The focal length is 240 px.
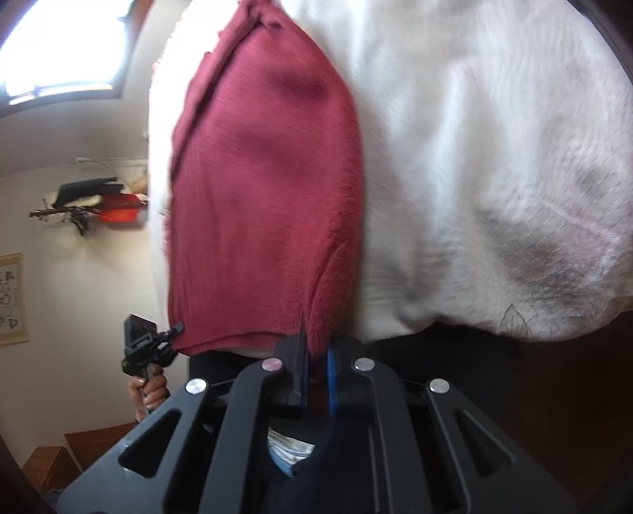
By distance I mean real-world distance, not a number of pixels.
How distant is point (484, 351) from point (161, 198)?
85.2 cm

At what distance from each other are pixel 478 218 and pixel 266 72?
0.225 metres

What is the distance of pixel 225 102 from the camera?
25.0cm

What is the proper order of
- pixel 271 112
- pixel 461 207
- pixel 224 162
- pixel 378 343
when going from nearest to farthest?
pixel 461 207 → pixel 378 343 → pixel 271 112 → pixel 224 162

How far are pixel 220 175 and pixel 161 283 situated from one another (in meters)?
0.690

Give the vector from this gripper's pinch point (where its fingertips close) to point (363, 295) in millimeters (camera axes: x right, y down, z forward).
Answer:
(28, -13, 23)

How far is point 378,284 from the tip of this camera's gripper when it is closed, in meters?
0.044

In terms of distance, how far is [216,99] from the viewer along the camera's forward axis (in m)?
0.274

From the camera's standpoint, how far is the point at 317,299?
0.121m

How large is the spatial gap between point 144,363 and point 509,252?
0.550 m

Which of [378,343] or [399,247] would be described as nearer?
[399,247]

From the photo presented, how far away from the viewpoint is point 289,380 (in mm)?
83

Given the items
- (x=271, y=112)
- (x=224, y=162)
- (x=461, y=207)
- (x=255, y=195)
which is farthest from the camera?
(x=224, y=162)

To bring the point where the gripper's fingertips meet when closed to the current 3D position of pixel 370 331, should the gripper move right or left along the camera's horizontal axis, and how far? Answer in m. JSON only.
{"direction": "right", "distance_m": 0.034}

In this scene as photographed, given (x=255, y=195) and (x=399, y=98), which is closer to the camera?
(x=399, y=98)

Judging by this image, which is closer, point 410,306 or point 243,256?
point 410,306

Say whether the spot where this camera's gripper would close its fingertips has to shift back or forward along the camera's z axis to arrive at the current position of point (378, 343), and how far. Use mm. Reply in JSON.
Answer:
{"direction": "forward", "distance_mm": 25}

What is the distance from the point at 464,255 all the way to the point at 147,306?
260.5cm

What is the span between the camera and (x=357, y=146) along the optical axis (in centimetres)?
13.9

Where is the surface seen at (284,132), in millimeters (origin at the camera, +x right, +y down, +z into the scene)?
(-28, -106, 182)

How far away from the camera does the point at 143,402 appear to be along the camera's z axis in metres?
0.330

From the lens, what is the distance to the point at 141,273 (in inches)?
78.13

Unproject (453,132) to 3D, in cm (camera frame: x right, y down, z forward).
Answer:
(7.2, -6.8, 10.3)

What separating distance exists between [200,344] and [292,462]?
268 millimetres

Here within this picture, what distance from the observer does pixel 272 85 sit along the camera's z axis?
7.19 inches

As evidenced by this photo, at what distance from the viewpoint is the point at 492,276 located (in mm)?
100

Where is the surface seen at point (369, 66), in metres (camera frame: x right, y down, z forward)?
(0.036, -0.136, 0.129)
